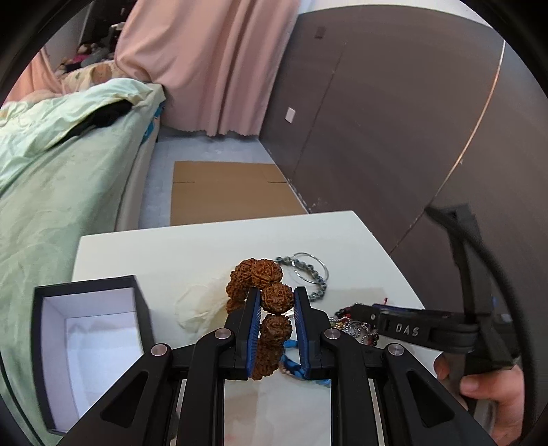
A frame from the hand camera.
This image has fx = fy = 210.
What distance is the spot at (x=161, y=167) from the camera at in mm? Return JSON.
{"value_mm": 1047}
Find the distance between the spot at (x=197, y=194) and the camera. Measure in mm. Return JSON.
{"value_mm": 969}
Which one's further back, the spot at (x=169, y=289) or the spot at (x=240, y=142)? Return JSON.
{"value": "spot at (x=240, y=142)"}
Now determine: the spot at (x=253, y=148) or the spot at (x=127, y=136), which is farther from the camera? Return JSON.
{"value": "spot at (x=253, y=148)"}
